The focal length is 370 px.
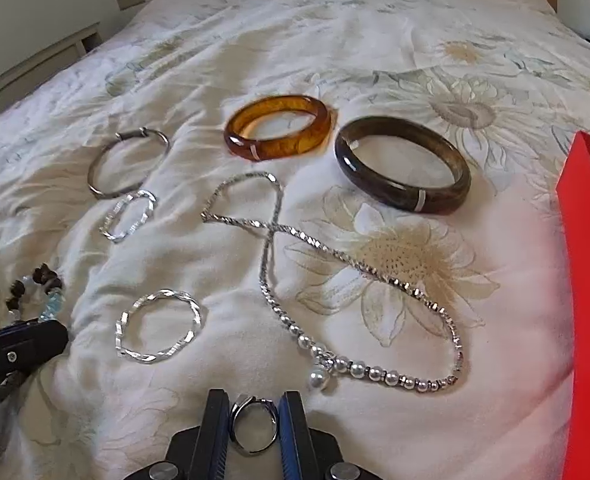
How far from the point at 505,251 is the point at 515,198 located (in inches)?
1.62

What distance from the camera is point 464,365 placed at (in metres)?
0.11

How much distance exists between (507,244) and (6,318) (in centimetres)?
26.9

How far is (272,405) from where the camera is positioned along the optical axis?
0.371 ft

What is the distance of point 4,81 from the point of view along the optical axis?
1.15m

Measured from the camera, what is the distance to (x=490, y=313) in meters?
0.13

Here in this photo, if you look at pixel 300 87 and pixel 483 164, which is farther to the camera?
pixel 300 87

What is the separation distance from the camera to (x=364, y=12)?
1.924 ft

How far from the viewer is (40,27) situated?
1268mm

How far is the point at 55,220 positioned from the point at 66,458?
169 millimetres

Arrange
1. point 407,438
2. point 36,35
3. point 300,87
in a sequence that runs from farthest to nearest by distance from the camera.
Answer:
point 36,35, point 300,87, point 407,438

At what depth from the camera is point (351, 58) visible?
0.35m

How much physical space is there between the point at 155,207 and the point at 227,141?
73 millimetres

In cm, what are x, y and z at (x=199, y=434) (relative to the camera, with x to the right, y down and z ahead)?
(-2.4, 5.1, 8.4)

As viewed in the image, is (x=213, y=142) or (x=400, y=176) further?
(x=213, y=142)

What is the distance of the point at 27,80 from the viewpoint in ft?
4.18

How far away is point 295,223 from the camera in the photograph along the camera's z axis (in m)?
0.18

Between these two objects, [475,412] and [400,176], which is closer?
[475,412]

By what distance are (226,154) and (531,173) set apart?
193mm

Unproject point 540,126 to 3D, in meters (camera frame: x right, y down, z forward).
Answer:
(0.177, -0.090, 0.214)

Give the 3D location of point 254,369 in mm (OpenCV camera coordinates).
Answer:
(-14, 45, 123)

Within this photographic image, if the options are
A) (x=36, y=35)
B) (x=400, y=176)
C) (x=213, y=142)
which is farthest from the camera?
(x=36, y=35)

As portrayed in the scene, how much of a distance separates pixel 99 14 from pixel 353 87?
211.2 centimetres
